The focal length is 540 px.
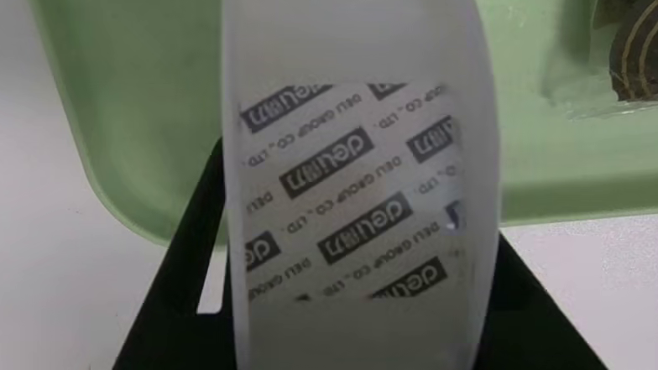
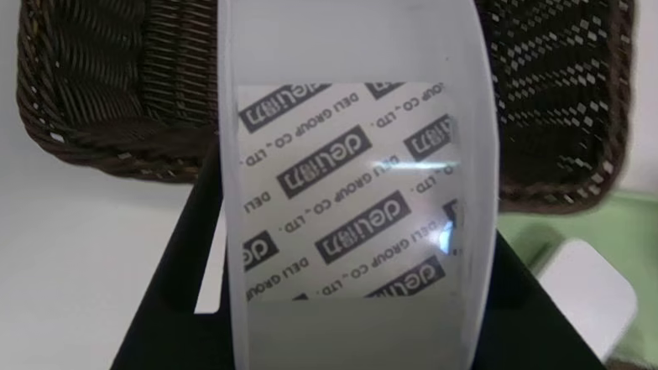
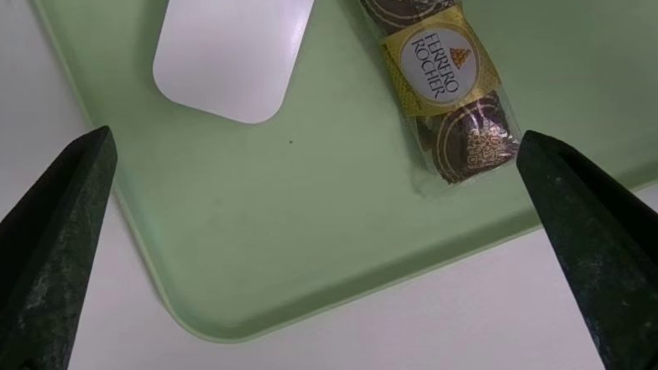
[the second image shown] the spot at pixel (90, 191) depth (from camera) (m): 0.33
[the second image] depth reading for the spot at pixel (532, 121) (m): 0.34
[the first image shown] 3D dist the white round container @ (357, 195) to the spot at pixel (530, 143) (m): 0.12
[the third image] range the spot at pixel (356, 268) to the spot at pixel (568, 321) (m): 0.13
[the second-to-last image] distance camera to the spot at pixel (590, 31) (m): 0.30
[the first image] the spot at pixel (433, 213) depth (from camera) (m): 0.08
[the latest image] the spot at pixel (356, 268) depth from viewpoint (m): 0.29
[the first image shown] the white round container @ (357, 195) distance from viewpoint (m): 0.07
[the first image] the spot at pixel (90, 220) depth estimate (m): 0.19
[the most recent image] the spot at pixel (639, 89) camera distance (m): 0.30
